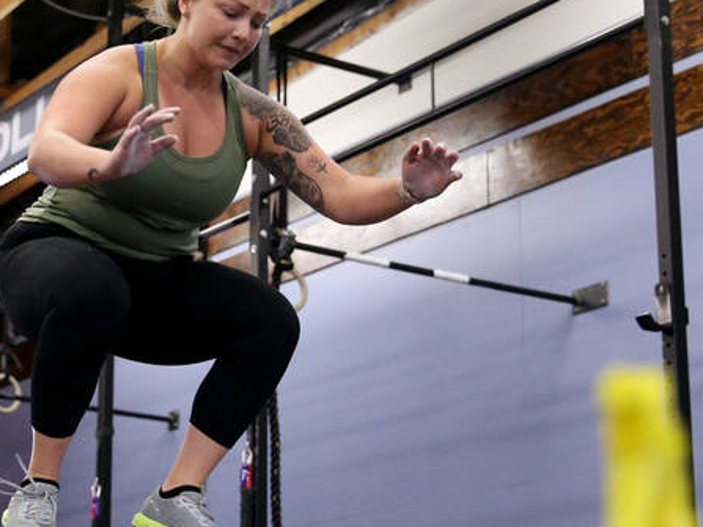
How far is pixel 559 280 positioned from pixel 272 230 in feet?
4.34

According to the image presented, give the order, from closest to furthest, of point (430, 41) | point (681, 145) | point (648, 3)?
point (648, 3), point (681, 145), point (430, 41)

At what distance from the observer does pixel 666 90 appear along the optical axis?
3823 millimetres

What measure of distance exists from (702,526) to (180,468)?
9.90 feet

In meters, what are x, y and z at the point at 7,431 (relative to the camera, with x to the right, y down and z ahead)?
(-2.06, 1.01, 9.50)

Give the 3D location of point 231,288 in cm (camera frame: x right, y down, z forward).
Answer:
(-21, 4, 278)

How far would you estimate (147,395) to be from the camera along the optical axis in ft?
27.7

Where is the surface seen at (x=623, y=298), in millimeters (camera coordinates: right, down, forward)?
(947, 126, 5797)

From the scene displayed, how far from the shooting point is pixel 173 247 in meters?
2.77

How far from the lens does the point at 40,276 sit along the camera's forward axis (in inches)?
101

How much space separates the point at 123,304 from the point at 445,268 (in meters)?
4.07

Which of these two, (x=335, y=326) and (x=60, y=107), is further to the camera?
(x=335, y=326)

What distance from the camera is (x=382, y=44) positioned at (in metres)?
7.20

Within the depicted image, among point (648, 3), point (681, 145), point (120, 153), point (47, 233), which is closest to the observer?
point (120, 153)

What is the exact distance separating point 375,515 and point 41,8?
9.56ft

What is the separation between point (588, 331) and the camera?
5.89 metres

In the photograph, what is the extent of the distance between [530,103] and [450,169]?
12.0 ft

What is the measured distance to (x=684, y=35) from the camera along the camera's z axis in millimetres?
5855

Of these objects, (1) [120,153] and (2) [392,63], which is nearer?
(1) [120,153]

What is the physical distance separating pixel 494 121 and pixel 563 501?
155 centimetres

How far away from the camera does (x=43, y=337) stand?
8.43 ft

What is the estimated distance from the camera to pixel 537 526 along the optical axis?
232 inches
